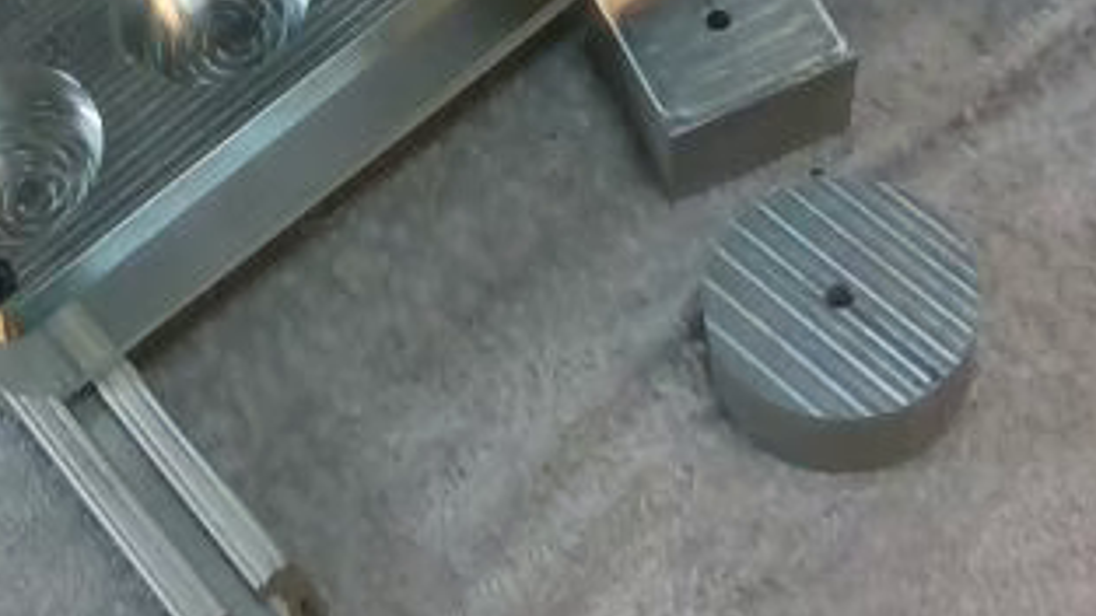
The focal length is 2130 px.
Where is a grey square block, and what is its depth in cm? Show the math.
Location: (719, 43)
Edge pixels: (623, 102), (823, 9)
Apparent size = sqrt((823 - 623)^2 + (102 - 9)^2) = 221 px
Physical size: about 4.2 cm
Depth = focal length * physical size / apparent size = 2130 * 4.2 / 221 = 40.5 cm
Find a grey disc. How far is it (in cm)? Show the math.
Location: (842, 288)
Edge pixels: (840, 180), (840, 470)
Apparent size = 470 - 180 = 290 px
Physical size: about 5.5 cm
Depth = focal length * physical size / apparent size = 2130 * 5.5 / 290 = 40.4 cm
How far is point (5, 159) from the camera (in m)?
0.420
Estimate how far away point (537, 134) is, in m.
0.456
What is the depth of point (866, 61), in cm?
44.5
